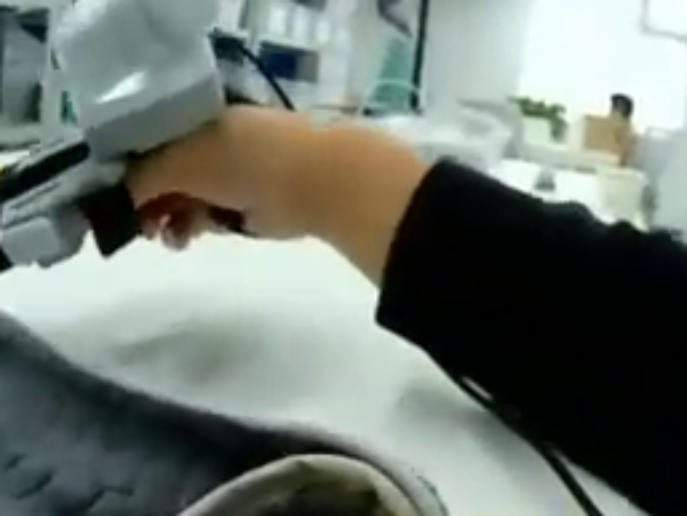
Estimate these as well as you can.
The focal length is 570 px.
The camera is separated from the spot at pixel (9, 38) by 2.51 metres.
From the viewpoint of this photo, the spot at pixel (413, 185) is 0.27 metres away.
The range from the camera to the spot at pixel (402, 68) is 2.07 metres.
